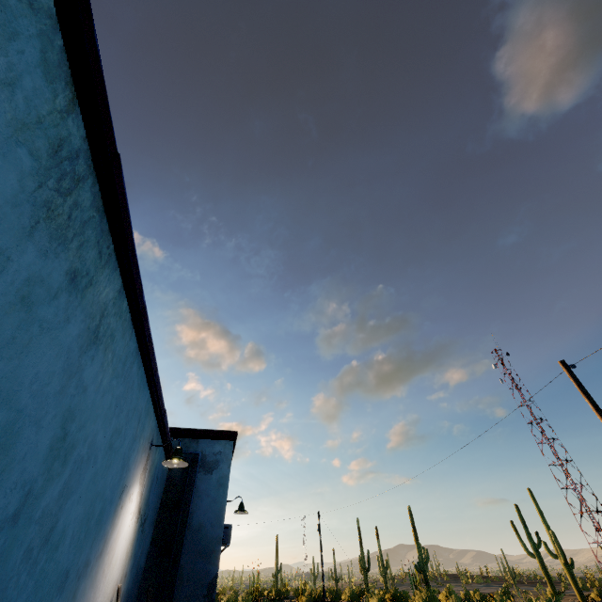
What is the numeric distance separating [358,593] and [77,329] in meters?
85.0

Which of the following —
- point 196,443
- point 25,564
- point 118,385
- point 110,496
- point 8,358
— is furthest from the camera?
point 196,443

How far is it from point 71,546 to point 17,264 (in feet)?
9.45

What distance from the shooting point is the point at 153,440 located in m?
5.75

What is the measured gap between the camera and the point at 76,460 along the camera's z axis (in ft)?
9.05

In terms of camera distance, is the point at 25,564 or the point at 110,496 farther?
the point at 110,496

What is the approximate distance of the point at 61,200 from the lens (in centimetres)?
202

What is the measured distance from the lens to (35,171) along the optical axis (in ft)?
5.74

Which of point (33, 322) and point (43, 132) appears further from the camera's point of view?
point (33, 322)

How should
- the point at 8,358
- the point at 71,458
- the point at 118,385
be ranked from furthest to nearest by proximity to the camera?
the point at 118,385 > the point at 71,458 > the point at 8,358

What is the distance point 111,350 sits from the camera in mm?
3186

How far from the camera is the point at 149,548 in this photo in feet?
22.4

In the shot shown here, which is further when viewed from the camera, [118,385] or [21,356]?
[118,385]

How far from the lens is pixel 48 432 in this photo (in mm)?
2252

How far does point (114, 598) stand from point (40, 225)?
19.2 ft

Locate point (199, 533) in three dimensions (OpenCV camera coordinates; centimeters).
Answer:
(-242, 557, 720)

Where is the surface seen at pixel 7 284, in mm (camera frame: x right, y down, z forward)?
(-1622, -91, 1666)

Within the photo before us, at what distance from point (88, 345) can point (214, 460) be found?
274 inches

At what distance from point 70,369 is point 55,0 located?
2410 millimetres

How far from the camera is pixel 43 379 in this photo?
82.9 inches

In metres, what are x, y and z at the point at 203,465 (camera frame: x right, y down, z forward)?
(-2.65, 4.47, 8.20)

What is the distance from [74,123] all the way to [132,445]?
13.7ft

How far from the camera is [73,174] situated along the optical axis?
211 centimetres
